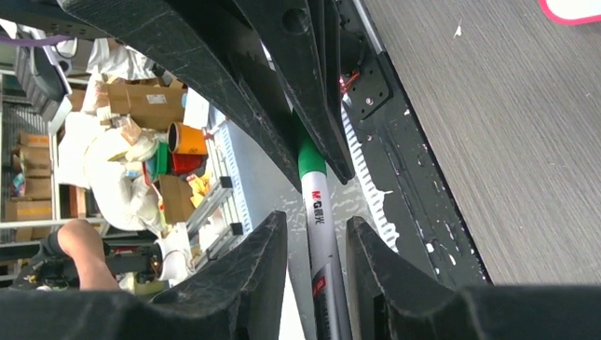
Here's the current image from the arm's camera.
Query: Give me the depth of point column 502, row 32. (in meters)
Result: roughly 0.425 m
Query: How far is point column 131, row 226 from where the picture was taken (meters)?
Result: roughly 3.098 m
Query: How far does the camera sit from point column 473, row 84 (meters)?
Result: roughly 0.452 m
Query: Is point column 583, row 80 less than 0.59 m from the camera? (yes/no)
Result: yes
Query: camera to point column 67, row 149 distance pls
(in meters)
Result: roughly 3.256 m
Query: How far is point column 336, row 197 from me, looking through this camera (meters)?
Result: roughly 0.644 m
